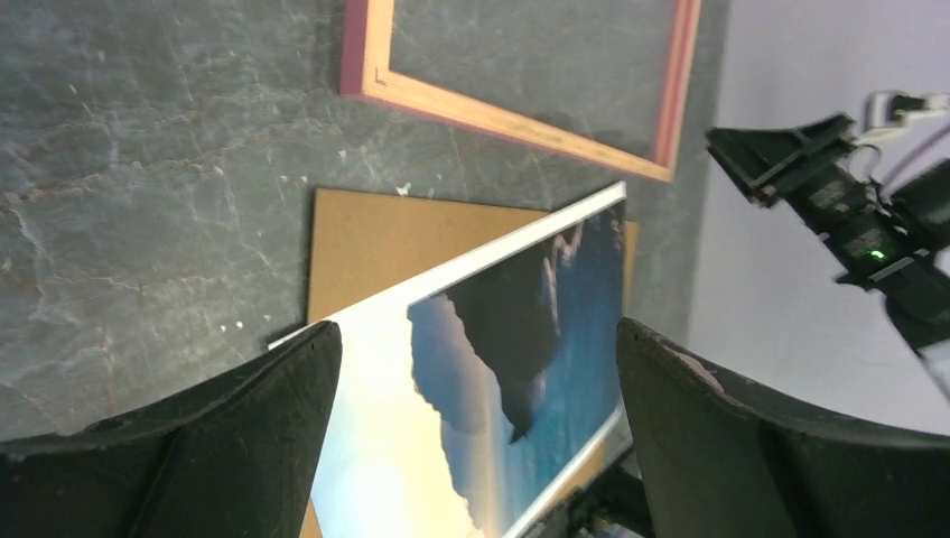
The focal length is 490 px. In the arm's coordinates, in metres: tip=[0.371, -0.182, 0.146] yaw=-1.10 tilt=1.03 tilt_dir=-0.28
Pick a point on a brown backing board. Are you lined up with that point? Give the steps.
Brown backing board: at (387, 235)
Spot straight below the gripper: (268, 273)
Error right in the picture ≈ 0.069 m
Error up in the picture ≈ 0.012 m
Picture right, in the arm's axes = (cos(yaw), sin(yaw)) = (cos(-1.10), sin(-1.10)) = (0.454, -0.891)
Picture up, in the arm's axes = (-sin(yaw), cos(yaw)) = (0.891, 0.454)
Move = error right × picture right + error up × picture up = 0.069 × (0.454, -0.891) + 0.012 × (0.891, 0.454) = (0.042, -0.056) m
New position = tip + move = (0.371, -0.182) + (0.042, -0.056) = (0.413, -0.238) m
Distance to move = √(0.042² + (-0.056)²) = 0.070 m
Lined up (within 0.02 m)? 0.070 ≥ 0.02, so no
